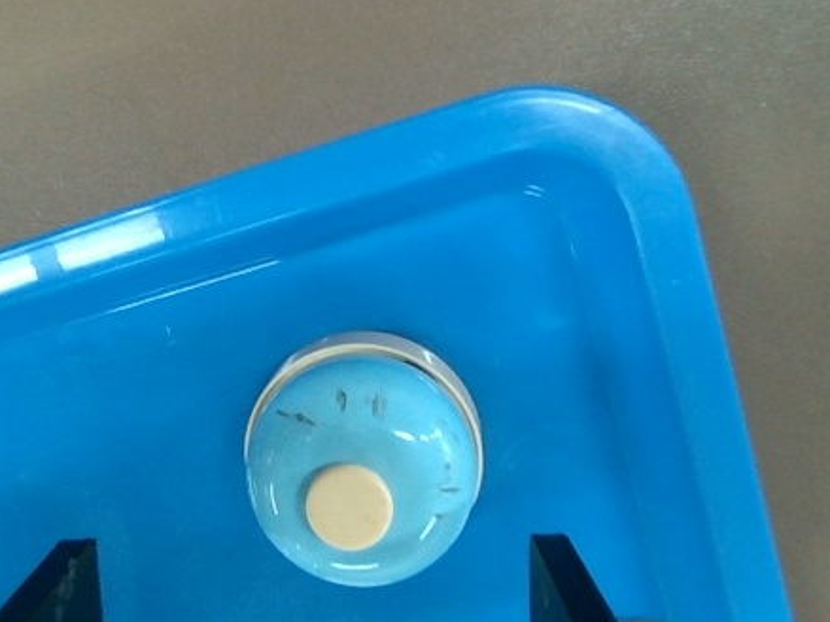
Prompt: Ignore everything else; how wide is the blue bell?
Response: 0.059 meters wide.

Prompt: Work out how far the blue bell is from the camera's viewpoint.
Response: I'd estimate 0.168 meters.

